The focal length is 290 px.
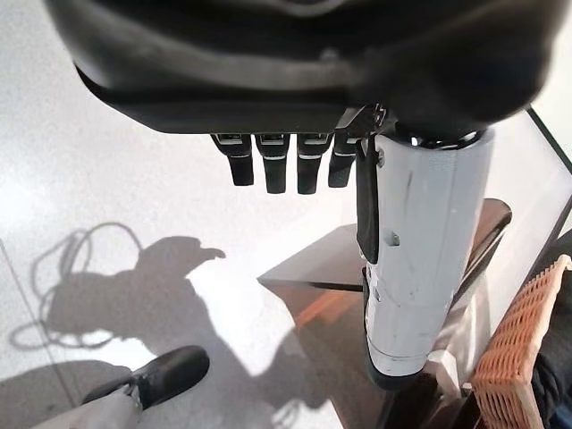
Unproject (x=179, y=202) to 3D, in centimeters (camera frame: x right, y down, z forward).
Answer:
(-22.5, -1.6, 56.4)

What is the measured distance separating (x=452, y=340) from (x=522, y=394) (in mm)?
605

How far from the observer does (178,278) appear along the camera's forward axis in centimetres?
52.0

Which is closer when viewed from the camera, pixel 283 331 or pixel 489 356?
pixel 489 356

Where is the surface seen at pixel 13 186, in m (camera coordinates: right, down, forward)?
(-0.448, -0.039, 0.458)

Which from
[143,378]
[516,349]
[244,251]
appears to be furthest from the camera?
[244,251]

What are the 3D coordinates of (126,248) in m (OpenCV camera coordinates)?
(-0.290, 0.066, 0.499)

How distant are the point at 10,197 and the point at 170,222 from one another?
237mm

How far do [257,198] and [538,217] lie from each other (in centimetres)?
138.5

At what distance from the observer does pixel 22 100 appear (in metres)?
0.502

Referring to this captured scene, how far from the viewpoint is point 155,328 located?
481mm

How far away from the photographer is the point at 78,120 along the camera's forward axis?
20.84 inches

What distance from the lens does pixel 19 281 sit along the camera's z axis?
42.6 centimetres

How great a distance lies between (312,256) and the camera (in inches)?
24.42

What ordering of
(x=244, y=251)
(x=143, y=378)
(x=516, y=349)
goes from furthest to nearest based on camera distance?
(x=244, y=251) > (x=143, y=378) > (x=516, y=349)

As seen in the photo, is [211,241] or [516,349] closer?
[516,349]

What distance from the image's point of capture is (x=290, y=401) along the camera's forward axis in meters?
0.533

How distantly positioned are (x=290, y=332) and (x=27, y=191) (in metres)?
0.517

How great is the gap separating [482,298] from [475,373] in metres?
0.718

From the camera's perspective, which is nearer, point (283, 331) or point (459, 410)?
point (459, 410)

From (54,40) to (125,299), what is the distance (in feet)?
1.713

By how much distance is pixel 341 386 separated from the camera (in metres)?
0.583

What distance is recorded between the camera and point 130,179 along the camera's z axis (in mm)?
537
